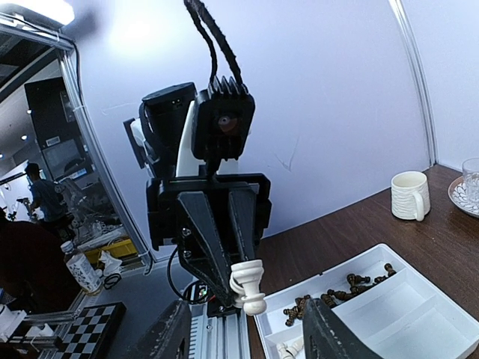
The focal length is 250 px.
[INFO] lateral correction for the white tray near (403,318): right
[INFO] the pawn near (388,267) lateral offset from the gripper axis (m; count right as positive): 0.26
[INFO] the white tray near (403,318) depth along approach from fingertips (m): 0.11
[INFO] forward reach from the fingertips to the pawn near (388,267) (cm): 23
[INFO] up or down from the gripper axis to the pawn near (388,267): down
